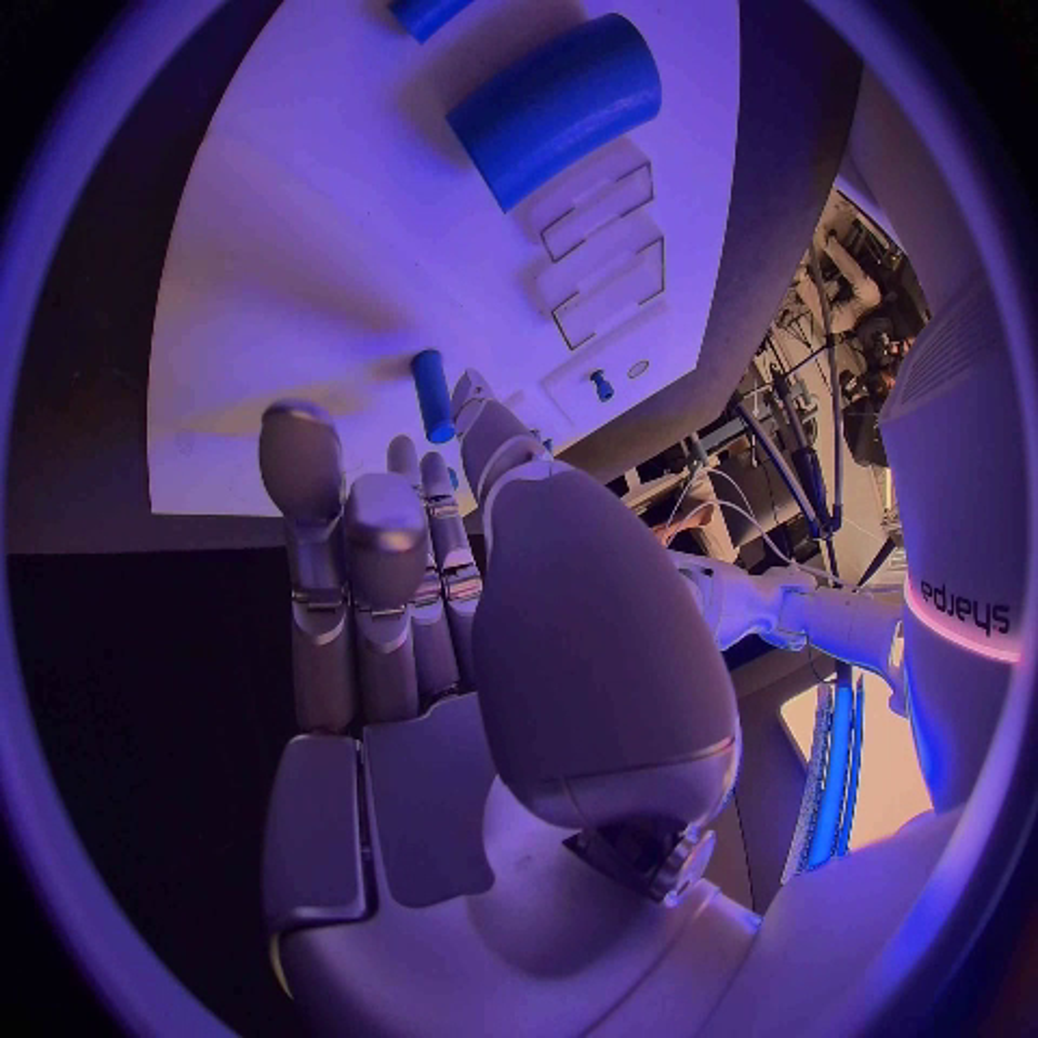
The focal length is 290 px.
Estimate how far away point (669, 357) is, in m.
0.256
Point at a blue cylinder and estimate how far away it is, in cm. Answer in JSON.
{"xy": [433, 398], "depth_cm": 12.9}
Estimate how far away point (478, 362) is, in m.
0.175
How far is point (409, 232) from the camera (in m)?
0.091
